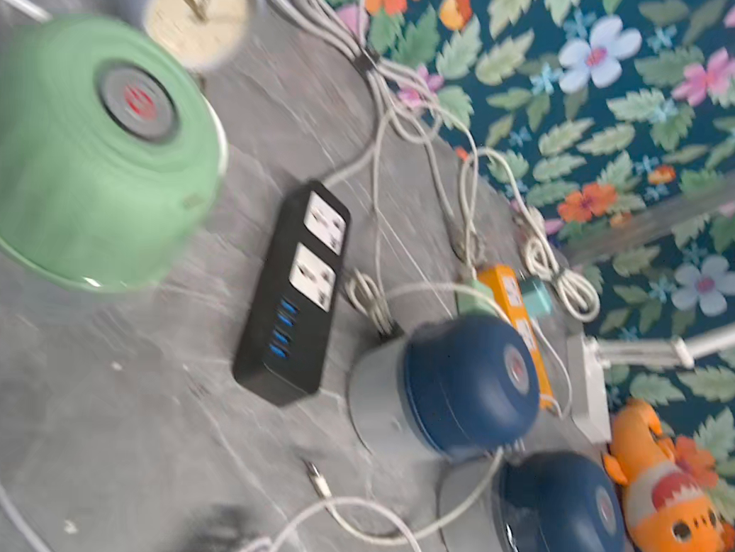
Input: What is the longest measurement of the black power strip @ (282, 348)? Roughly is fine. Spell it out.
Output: sixteen centimetres
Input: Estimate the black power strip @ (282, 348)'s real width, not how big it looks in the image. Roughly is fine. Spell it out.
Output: five centimetres
